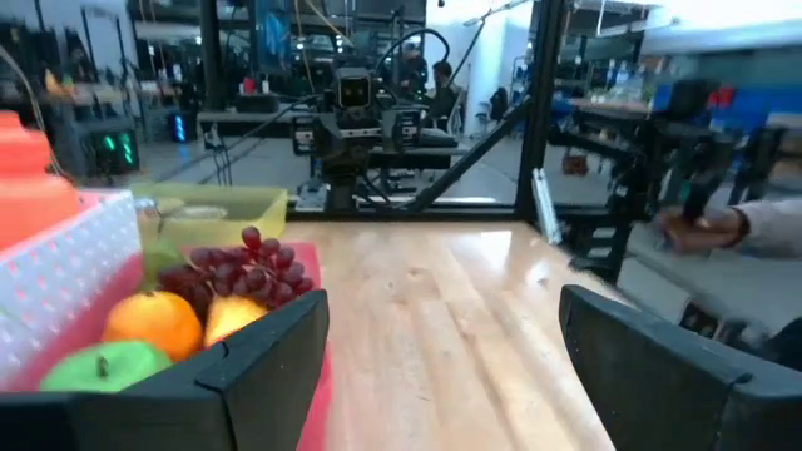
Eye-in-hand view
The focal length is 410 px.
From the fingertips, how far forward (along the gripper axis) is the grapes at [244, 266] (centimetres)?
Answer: about 23.8 cm
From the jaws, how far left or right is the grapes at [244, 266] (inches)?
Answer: 6.1 in left
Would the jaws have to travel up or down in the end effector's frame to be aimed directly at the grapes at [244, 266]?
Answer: down
